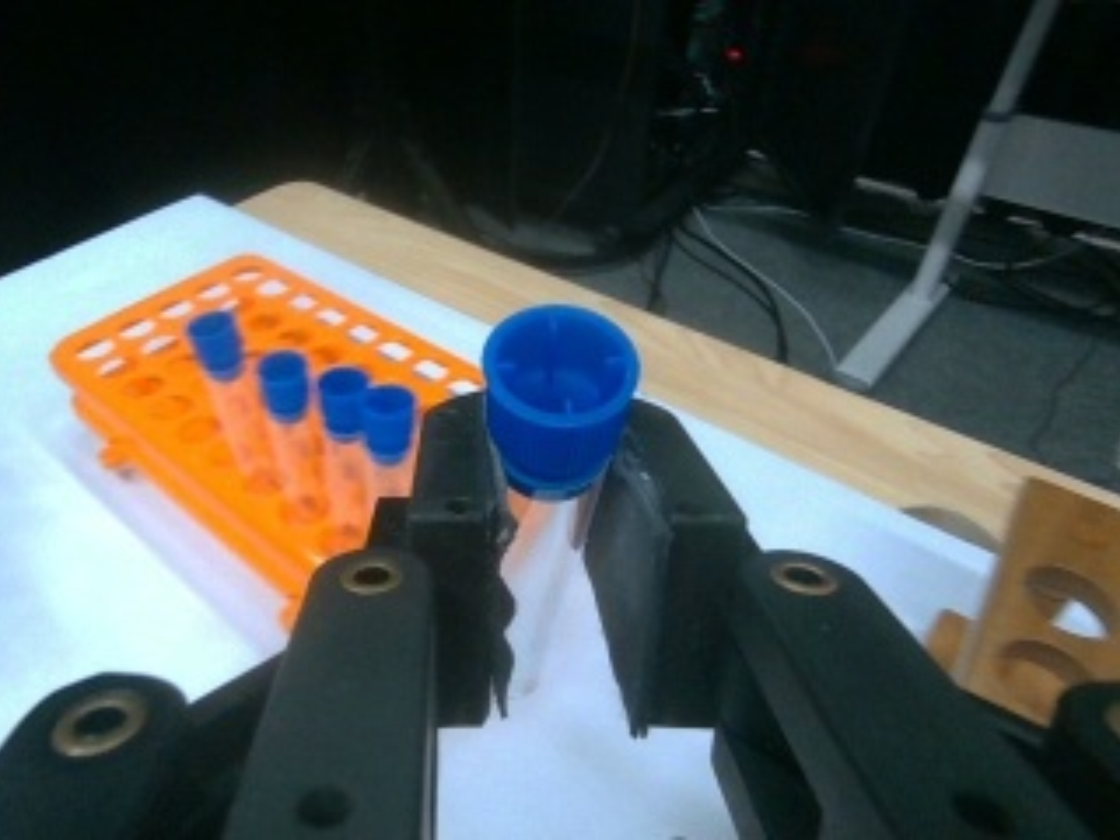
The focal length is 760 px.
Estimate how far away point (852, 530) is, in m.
0.326
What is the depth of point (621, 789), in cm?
24.8
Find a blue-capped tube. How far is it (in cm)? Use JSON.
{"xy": [215, 334], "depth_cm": 23.7}
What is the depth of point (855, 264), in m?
1.719
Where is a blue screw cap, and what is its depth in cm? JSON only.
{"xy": [558, 362], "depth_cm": 7.4}
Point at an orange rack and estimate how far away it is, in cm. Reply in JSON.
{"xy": [127, 365], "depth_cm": 35.0}
